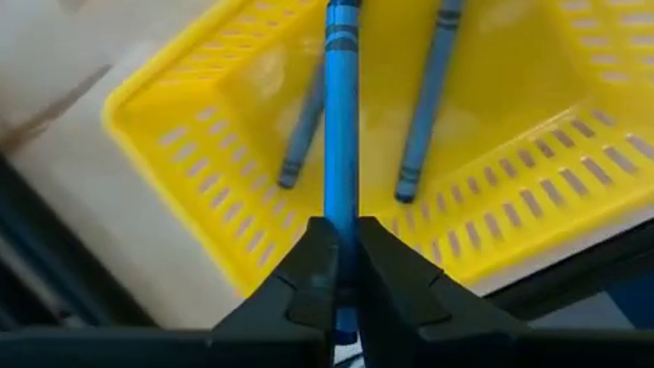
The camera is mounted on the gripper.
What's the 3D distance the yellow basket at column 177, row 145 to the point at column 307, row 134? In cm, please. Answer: 5.5 centimetres
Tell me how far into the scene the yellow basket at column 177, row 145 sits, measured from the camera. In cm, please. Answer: 16.0 centimetres
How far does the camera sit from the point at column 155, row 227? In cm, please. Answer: 22.7 centimetres
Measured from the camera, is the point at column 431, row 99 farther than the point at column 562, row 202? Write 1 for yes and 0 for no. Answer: 1
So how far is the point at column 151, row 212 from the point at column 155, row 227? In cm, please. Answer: 0.9 centimetres
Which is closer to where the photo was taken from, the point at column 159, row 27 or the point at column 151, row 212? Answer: the point at column 159, row 27
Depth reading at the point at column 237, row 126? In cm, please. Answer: 19.2 centimetres
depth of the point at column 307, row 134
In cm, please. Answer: 18.9 centimetres
